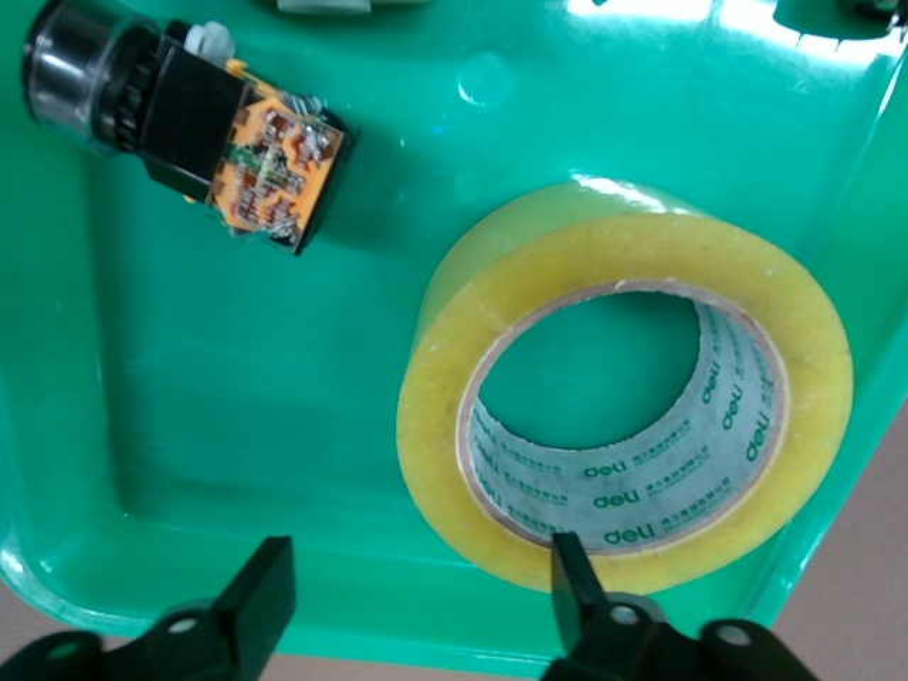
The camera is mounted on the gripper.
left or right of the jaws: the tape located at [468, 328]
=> right
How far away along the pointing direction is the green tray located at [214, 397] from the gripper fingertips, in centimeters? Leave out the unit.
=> 2
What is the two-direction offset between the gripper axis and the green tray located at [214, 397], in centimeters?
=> left 7, then up 4
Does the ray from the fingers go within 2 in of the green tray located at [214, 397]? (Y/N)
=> N.
